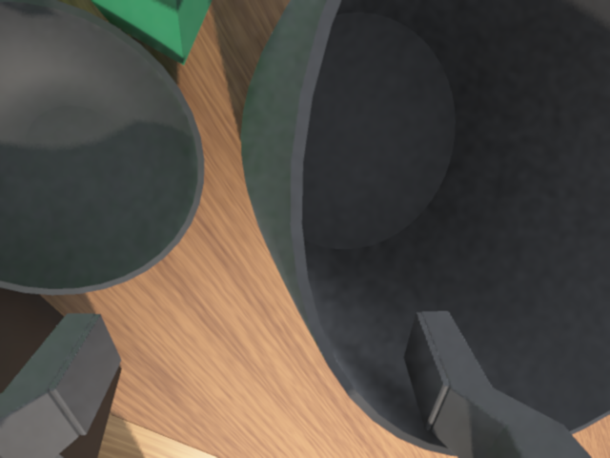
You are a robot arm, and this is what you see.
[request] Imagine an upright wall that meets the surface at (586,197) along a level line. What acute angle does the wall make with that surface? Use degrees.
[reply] 3
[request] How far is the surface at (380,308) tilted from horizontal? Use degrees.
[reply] 86
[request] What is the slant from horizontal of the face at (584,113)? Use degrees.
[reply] 86
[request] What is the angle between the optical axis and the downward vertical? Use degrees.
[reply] 25
